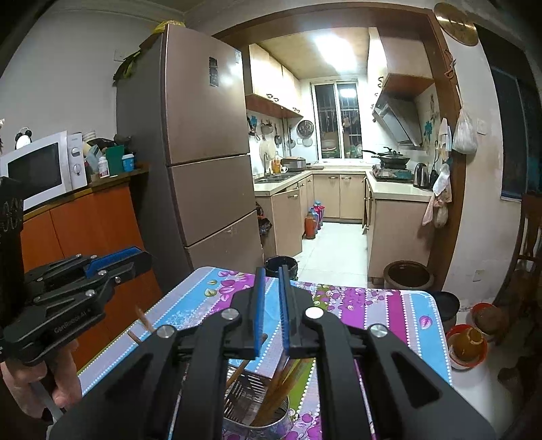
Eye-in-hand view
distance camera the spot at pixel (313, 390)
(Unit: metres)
approx. 0.28 m
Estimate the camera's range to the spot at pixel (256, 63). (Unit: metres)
approx. 1.60 m
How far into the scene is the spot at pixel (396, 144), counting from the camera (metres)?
approx. 2.39 m
